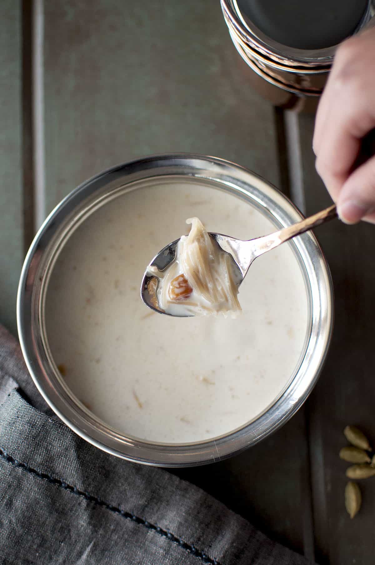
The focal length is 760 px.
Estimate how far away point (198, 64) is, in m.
0.385
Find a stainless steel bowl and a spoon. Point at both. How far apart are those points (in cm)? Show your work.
Stainless steel bowl: pixel (98, 199), depth ≈ 35.4 cm
Spoon: pixel (234, 250), depth ≈ 33.0 cm
Offset across the image ≈ 6.6 cm
Depth offset = 35.4 - 33.0 = 2.4 cm
Total distance = √(offset across the image² + depth offset²) = √(6.6² + 2.4²) = 7.0 cm
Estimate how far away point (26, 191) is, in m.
0.382
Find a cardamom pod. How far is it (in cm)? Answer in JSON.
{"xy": [352, 498], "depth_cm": 36.7}
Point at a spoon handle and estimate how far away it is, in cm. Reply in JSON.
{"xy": [293, 230], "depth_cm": 30.5}
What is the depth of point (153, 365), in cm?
35.1
